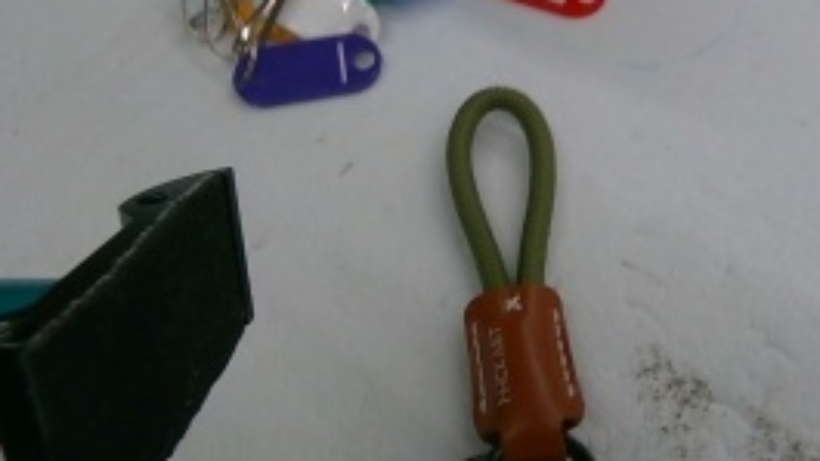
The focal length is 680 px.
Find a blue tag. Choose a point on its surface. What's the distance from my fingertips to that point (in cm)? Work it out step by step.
Where the fingertips would meet: at (544, 205), depth ≈ 11.2 cm
Blue tag: at (320, 66), depth ≈ 21.5 cm
Forward = object depth - fingertip depth = 21.5 - 11.2 = 10.3 cm
Right of the fingertips ≈ -6.4 cm
Down from the fingertips ≈ -3.8 cm
Straight-line distance = sqrt(forward^2 + right^2 + down^2) = sqrt(10.3^2 + (-6.4)^2 + (-3.8)^2) = 12.7 cm
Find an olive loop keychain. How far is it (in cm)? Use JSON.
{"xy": [518, 338], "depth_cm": 15.1}
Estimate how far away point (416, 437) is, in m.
0.152
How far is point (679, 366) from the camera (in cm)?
15.9
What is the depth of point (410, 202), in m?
0.190
